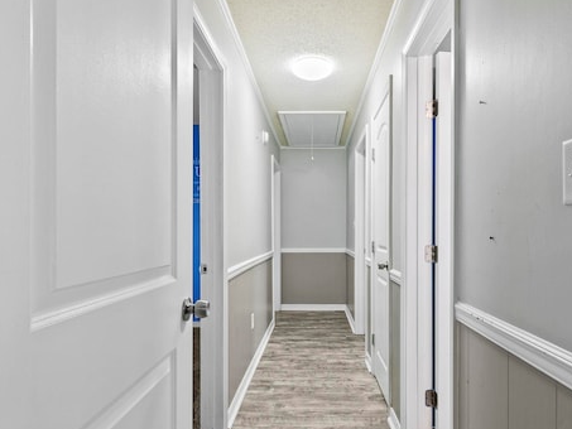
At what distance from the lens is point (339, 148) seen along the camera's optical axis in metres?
5.97

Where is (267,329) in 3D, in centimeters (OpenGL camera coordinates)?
(-19, -118, -447)

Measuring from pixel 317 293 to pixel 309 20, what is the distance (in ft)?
13.3

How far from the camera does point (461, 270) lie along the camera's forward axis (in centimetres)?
133

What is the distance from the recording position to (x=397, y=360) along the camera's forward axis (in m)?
2.37

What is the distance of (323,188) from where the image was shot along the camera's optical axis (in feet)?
19.7

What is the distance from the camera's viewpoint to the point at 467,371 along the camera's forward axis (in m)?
1.27

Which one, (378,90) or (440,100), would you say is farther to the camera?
(378,90)

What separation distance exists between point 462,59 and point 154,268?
107cm

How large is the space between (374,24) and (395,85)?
0.44m

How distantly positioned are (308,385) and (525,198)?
8.28ft

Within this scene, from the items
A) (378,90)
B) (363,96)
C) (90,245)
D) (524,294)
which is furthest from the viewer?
(363,96)

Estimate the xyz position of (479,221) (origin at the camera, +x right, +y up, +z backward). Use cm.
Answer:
(54, -2, -120)

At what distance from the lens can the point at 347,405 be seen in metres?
2.71

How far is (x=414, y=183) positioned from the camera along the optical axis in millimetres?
2104

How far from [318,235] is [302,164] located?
98cm

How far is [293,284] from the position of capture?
597cm

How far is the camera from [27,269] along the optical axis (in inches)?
22.2

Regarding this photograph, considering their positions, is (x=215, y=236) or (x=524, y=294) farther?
(x=215, y=236)

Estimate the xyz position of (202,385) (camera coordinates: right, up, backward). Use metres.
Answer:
(-0.44, -0.91, -2.34)

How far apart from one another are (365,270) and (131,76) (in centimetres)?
338

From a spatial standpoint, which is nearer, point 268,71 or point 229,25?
point 229,25

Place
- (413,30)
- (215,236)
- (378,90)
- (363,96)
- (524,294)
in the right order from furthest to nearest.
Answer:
(363,96) → (378,90) → (215,236) → (413,30) → (524,294)
